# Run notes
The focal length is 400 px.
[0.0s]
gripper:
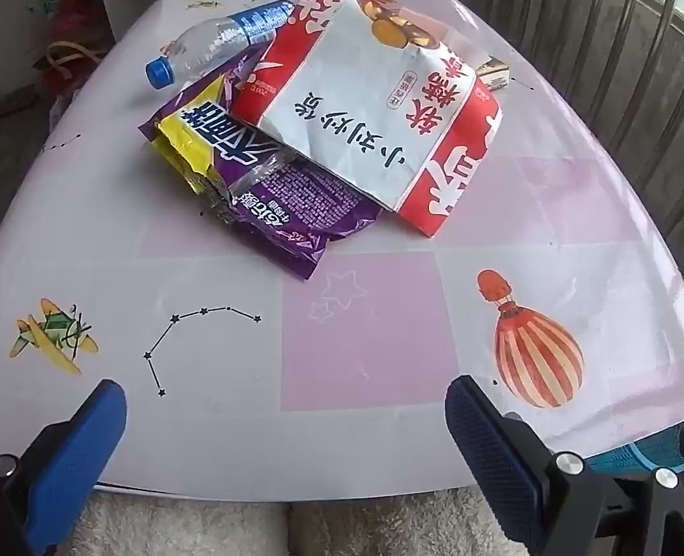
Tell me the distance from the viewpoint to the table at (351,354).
208 millimeters
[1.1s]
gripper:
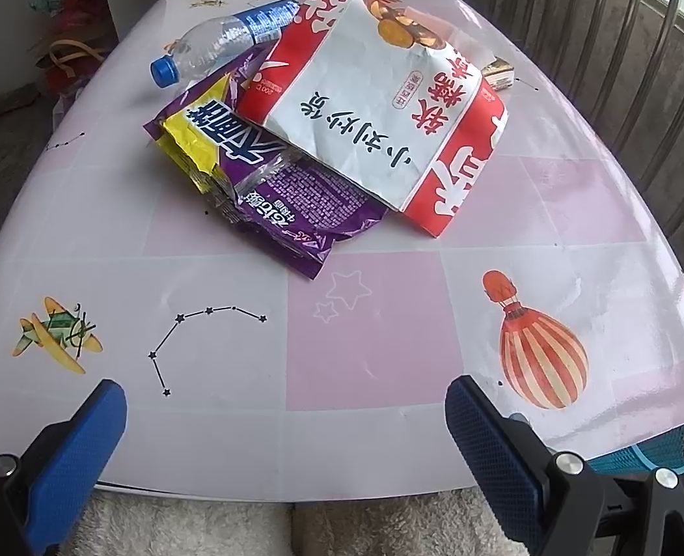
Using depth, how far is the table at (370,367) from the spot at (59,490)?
162 millimeters
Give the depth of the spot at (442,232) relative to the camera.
257 millimeters
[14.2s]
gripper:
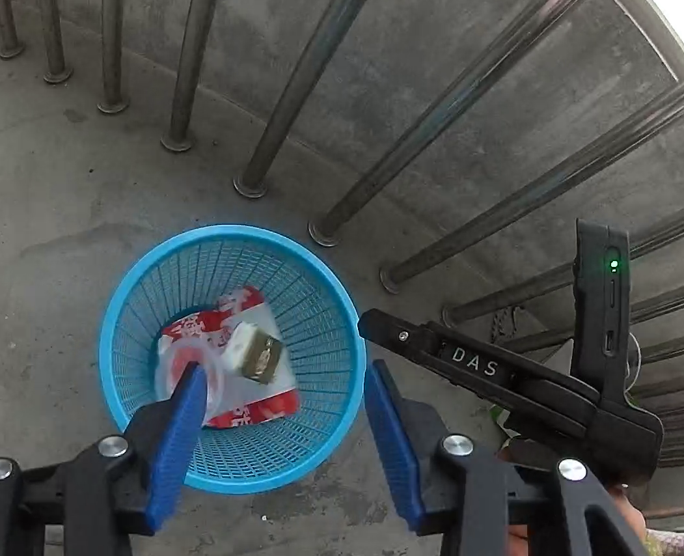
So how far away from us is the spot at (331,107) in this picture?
601 millimeters
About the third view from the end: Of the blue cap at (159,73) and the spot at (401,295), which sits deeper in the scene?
the blue cap at (159,73)
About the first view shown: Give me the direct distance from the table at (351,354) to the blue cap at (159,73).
309 millimeters
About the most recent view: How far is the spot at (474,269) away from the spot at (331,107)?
435 millimeters
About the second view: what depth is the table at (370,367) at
204 millimeters
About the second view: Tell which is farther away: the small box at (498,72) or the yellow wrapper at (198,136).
the small box
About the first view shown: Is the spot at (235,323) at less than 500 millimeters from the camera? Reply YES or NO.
YES
